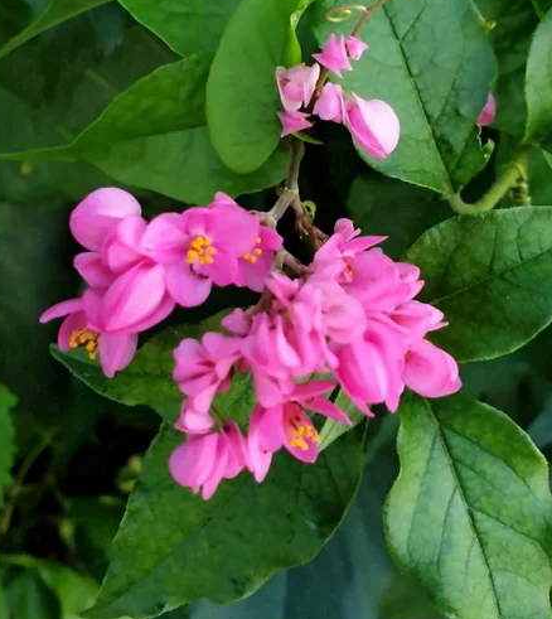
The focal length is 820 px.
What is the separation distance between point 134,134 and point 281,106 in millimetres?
48

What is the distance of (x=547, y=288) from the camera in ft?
0.86

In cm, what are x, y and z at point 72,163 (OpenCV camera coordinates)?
(-9, -7, 38)

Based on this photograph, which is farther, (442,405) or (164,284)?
(442,405)

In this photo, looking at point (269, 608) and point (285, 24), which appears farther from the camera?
point (269, 608)

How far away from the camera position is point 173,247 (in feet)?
0.79

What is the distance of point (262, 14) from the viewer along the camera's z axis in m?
0.24

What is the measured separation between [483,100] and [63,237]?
0.26 meters

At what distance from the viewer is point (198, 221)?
0.78 feet

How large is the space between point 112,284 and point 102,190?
3 centimetres

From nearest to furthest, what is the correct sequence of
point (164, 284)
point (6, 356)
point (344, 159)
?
point (164, 284), point (344, 159), point (6, 356)

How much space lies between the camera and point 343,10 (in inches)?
10.4

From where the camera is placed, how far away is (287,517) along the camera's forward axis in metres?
0.32

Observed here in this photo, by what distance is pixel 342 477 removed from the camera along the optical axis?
0.32m

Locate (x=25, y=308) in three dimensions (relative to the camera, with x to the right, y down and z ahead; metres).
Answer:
(-0.14, 0.00, 0.47)

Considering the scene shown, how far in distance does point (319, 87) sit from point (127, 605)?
0.19m

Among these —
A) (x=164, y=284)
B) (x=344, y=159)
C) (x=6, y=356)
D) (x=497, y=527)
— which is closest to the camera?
(x=164, y=284)

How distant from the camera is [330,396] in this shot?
1.02 feet

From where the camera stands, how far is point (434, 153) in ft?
0.98

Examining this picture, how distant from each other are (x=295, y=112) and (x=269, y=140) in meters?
0.02

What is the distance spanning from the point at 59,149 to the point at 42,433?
0.32m

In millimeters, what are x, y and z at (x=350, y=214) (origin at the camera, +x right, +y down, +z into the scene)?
(31, -39, 341)

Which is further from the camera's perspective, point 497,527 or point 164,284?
point 497,527
